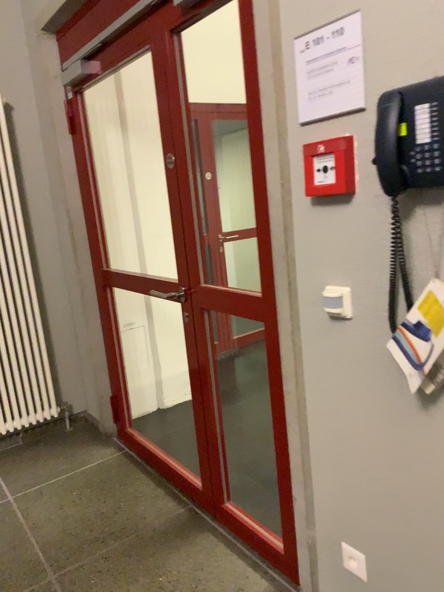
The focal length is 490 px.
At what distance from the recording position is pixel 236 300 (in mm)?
1808

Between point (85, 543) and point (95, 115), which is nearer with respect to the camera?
point (85, 543)

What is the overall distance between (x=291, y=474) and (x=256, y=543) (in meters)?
0.59

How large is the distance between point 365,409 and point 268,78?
93 cm

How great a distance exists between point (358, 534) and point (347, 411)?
1.22 feet

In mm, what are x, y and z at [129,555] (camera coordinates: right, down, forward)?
(-382, 1109, 2045)

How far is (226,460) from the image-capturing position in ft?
8.85

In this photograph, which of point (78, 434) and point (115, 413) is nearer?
point (115, 413)

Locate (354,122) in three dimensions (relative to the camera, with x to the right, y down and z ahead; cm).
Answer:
(32, -40, 117)

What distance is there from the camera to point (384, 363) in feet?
4.00

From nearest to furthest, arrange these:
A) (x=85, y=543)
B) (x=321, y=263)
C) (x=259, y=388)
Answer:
(x=321, y=263) → (x=85, y=543) → (x=259, y=388)

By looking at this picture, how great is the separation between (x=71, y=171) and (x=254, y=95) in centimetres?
174

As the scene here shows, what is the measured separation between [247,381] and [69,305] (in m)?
1.45

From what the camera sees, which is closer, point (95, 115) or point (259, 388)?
point (95, 115)

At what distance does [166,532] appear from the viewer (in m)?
2.17

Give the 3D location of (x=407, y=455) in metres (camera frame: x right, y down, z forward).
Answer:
(0.46, 0.41, 1.22)

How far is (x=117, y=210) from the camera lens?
3.14m

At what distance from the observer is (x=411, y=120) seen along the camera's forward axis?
96cm

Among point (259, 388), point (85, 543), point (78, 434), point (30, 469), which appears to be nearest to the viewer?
point (85, 543)

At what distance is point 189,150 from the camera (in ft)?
6.35

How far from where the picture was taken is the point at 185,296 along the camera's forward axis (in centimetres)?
204

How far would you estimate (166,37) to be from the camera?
183 cm

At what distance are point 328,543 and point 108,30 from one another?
7.07ft
